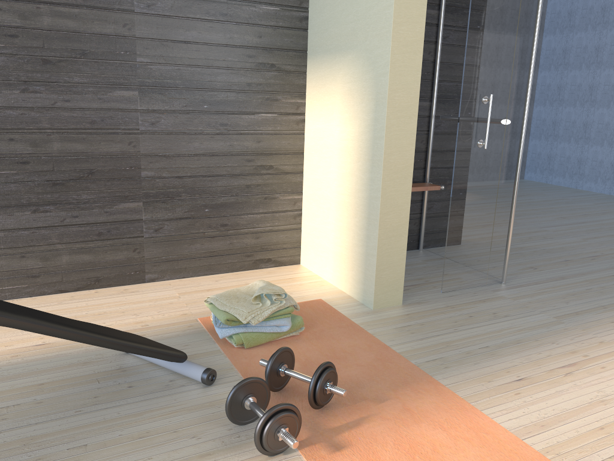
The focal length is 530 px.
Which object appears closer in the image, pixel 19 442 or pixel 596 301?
pixel 19 442

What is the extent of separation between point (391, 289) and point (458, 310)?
0.39m

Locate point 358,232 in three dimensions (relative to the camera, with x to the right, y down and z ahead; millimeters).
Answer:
(289, 12, 2966)

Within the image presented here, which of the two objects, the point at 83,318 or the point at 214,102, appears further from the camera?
the point at 214,102

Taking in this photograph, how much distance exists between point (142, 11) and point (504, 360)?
8.29 ft

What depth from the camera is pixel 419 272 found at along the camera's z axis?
3566 millimetres

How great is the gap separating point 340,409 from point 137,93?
6.59ft

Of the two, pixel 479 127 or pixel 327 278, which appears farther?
pixel 327 278

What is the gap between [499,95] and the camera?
3005mm

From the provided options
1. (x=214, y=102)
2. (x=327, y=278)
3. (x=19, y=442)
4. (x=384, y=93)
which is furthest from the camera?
(x=327, y=278)

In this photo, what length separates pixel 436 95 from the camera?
3821 millimetres

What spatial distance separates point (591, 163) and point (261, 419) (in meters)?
7.13

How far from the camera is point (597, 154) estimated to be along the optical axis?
7.22 meters

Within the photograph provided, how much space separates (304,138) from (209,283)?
3.62 ft

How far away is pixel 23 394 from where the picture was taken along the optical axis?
198 centimetres

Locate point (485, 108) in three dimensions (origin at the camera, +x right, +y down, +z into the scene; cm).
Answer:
(100, -68, 298)

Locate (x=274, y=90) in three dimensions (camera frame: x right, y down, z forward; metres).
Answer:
(-0.20, -0.86, 3.28)

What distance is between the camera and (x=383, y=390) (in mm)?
2094

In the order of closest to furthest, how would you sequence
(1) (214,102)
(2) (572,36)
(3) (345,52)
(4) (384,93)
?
(4) (384,93)
(3) (345,52)
(1) (214,102)
(2) (572,36)

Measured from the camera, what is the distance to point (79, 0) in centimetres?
269

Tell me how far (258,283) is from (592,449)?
1.60m

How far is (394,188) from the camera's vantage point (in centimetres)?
278

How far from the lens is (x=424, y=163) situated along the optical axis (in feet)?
13.0
